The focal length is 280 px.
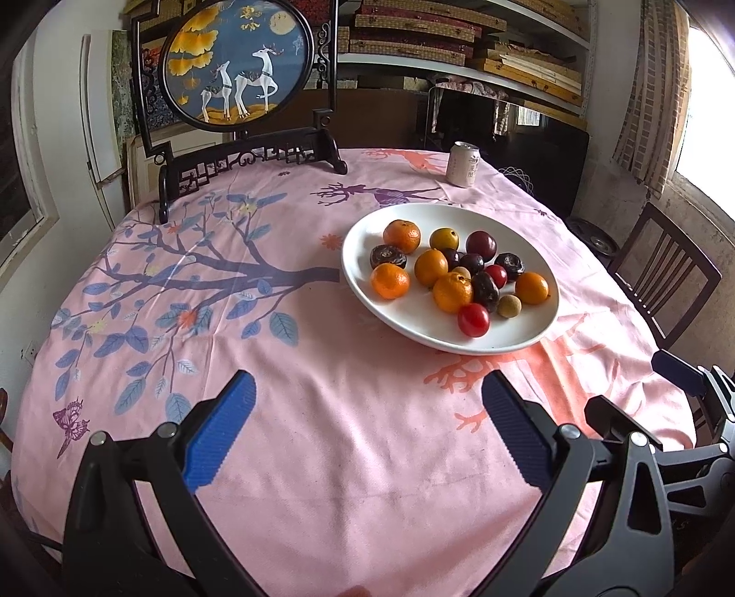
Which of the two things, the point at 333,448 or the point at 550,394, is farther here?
the point at 550,394

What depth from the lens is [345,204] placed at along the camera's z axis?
43.1 centimetres

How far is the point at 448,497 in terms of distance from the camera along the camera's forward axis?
0.508 ft

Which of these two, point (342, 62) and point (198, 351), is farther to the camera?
point (342, 62)

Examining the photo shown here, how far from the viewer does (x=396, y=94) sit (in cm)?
101.1

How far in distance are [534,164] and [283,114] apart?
1.232m

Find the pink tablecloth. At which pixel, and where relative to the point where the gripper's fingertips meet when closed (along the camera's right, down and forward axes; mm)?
[322,413], offset (-34, 59, 70)

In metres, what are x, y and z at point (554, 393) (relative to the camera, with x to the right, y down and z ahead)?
(0.179, 0.098, 0.215)

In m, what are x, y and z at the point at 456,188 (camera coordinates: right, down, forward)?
(0.185, -0.215, 0.541)

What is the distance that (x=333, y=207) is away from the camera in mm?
419

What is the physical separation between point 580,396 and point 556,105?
1637 mm

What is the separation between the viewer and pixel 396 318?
264 mm

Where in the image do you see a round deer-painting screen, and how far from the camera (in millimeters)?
(234,64), 350 millimeters

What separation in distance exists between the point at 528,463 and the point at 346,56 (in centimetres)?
136.5

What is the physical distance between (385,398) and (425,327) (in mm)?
79

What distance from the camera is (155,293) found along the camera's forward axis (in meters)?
0.278

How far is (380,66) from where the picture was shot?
102.0 cm

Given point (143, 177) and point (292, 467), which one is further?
point (143, 177)

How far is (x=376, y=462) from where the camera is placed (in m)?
0.175
